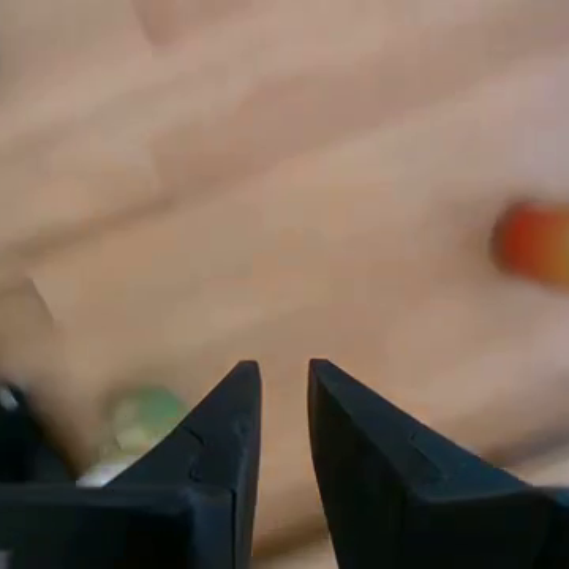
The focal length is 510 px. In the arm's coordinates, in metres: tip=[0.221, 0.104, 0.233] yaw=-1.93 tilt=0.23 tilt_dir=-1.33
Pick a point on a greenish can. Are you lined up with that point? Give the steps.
Greenish can: at (143, 419)
Where the gripper would land: (179, 238)
Offset right in the picture ≈ -0.029 m
Offset up in the picture ≈ -0.121 m
Picture right, in the arm's axes = (cos(yaw), sin(yaw)) = (cos(-1.93), sin(-1.93)) = (-0.352, -0.936)
Picture up, in the arm's axes = (-sin(yaw), cos(yaw)) = (0.936, -0.352)
Move = offset right * picture right + offset up * picture up = -0.029 * (-0.352, -0.936) + (-0.121) * (0.936, -0.352) = (-0.103, 0.070) m
New position = tip + move = (0.221, 0.104) + (-0.103, 0.070) = (0.118, 0.174) m
Distance to move = sqrt((-0.103)^2 + 0.070^2) = 0.125 m
Lined up (within 0.02 m)? 0.125 >= 0.02, so no
